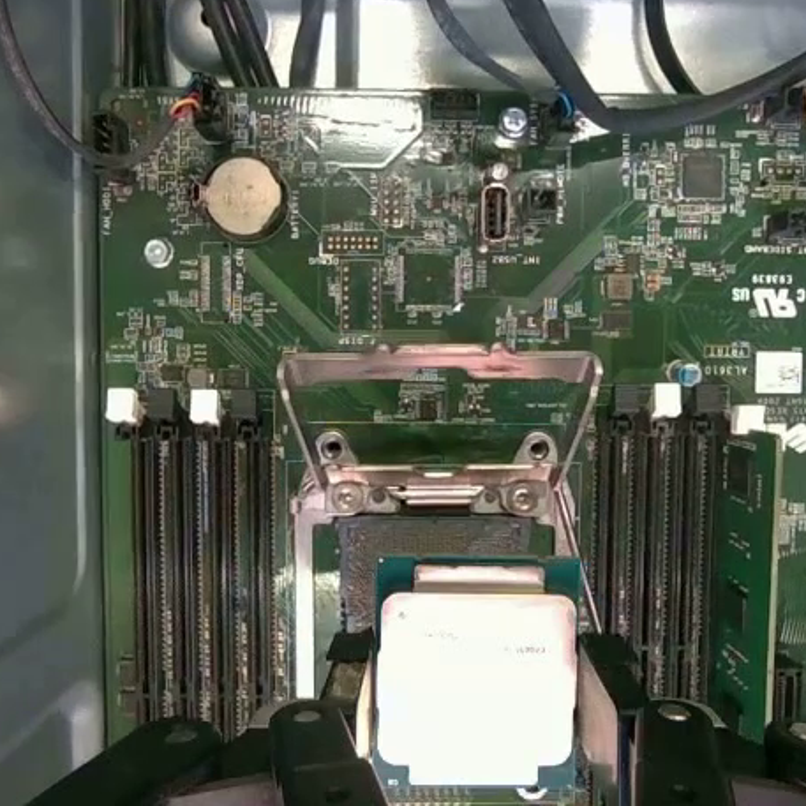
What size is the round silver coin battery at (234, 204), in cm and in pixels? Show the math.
Actual size: about 2.0 cm
Edges: (215, 224), (270, 169)
Size in pixels = sqrt((270 - 215)^2 + (224 - 169)^2) = 78 px
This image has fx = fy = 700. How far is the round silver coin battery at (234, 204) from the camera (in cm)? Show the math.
Depth = focal length * actual size / size in pixels = 700 * 2.0 / 78 = 17.9 cm
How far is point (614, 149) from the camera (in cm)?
19.0
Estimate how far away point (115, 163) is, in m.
0.171
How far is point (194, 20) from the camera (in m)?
0.200
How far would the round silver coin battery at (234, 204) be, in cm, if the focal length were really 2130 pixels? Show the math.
Depth = focal length * actual size / size in pixels = 2130 * 2.0 / 78 = 54.6 cm
